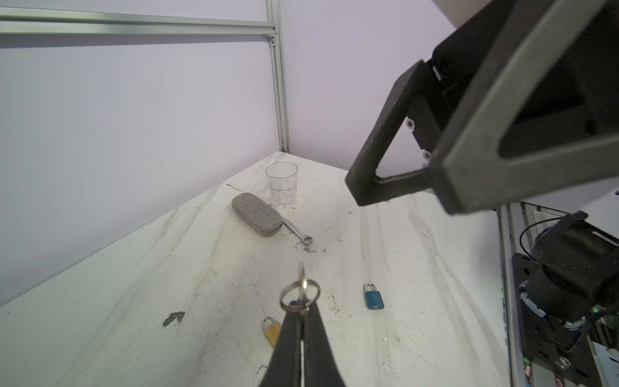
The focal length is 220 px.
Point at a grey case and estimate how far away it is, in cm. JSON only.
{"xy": [254, 211], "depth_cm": 50.8}
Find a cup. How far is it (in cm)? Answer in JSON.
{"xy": [280, 199], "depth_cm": 56.1}
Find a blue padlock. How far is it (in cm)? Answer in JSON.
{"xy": [372, 296], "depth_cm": 35.9}
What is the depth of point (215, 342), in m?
0.321
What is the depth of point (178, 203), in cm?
61.5
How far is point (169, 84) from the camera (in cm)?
52.2
